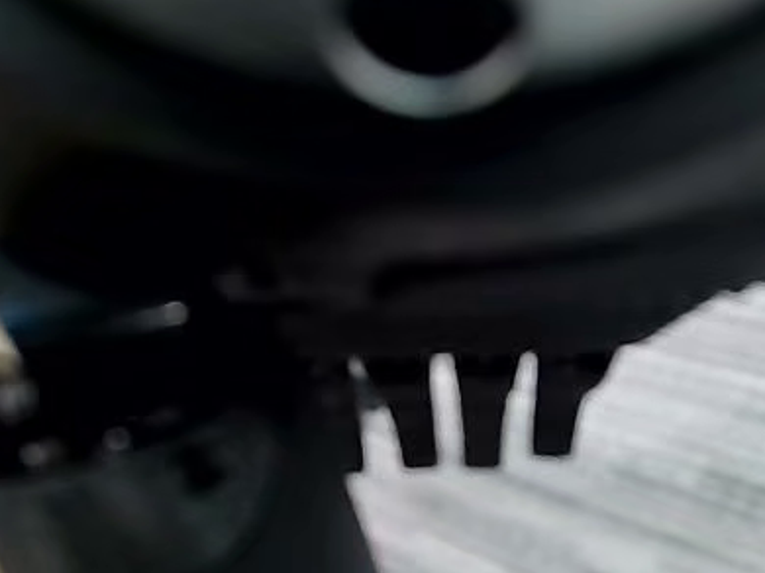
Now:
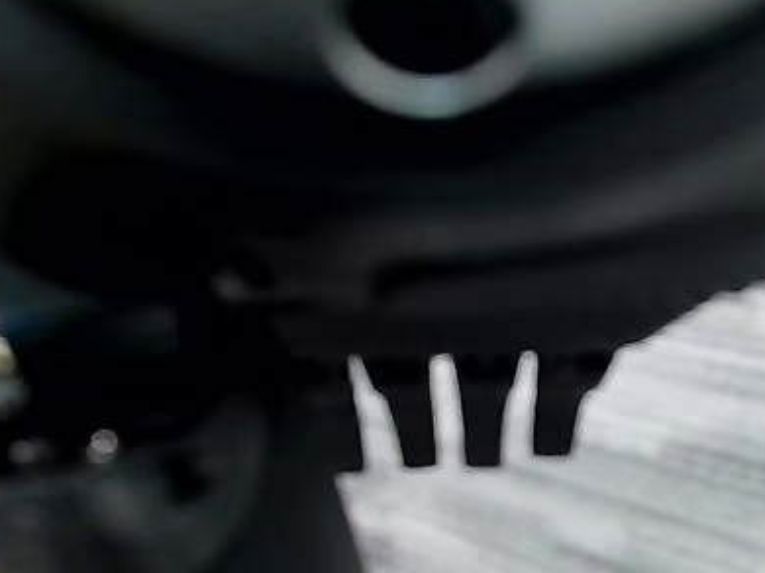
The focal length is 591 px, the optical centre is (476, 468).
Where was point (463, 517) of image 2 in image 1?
[490, 539]
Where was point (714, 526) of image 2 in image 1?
[753, 563]
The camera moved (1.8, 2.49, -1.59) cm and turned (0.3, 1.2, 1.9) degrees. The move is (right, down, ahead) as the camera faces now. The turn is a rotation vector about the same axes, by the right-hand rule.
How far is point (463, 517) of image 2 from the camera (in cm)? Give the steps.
In image 1: (490, 539)
Lens distortion: small
Corrected for the turn = (490, 539) rotated by (-0.3, -1.2, -1.9) degrees = (480, 542)
Disparity in y = 542 − 517 = 25 px
Pixels from centre = 542 − 468 = 74 px
Depth = (focal length × move down − pixels from centre × move ahead) / disparity = (591 × 2.49 − 74 × (-1.59)) / 25 = (1471.59 − (-117.66)) / 25 = 1589.25 / 25 = 63.6 cm
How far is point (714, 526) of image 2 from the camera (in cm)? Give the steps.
In image 1: (753, 563)
Lens distortion: small
Corrected for the turn = (753, 563) rotated by (-0.3, -1.2, -1.9) degrees = (741, 556)
Disparity in y = 556 − 526 = 30 px
Pixels from centre = 556 − 468 = 88 px
Depth = (focal length × move down − pixels from centre × move ahead) / disparity = (591 × 2.49 − 88 × (-1.59)) / 30 = (1471.59 − (-139.92)) / 30 = 1611.51 / 30 = 53.7 cm
